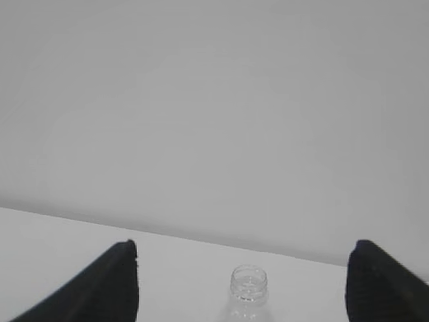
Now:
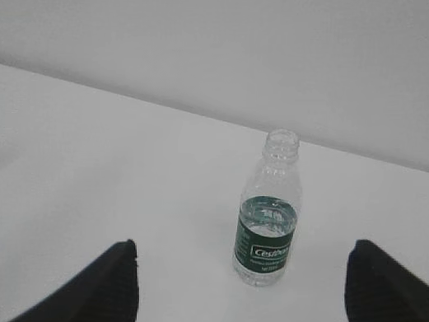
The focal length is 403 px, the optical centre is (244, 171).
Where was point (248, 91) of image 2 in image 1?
[214, 210]
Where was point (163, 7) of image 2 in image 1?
[123, 138]
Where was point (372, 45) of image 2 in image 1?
[330, 159]
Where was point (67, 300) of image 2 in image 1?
on the gripper
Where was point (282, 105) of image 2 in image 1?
[249, 221]
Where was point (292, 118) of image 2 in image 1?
[262, 233]
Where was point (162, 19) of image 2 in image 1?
[122, 149]
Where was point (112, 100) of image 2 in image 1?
[72, 232]
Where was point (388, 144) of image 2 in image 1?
hidden
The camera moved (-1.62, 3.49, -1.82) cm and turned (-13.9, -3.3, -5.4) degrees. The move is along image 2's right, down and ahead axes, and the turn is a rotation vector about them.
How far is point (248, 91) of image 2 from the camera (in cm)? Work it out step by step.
In image 1: (214, 210)
Lens distortion: small
Corrected for the turn = (214, 210) rotated by (13.9, 3.3, 5.4) degrees = (238, 110)
Disparity in y = 110 - 91 = 19 px
Pixels from centre = 110 - 171 = -61 px
Depth = (focal length * move down - pixels from centre * move ahead) / disparity = (403 * 3.49 - (-61) * (-1.82)) / 19 = (1406.47 - 111.02) / 19 = 1295.45 / 19 = 68.2 cm
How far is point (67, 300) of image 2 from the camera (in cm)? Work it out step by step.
In image 1: it moves with the camera, so can't triangulate
Depth: about 8.8 cm
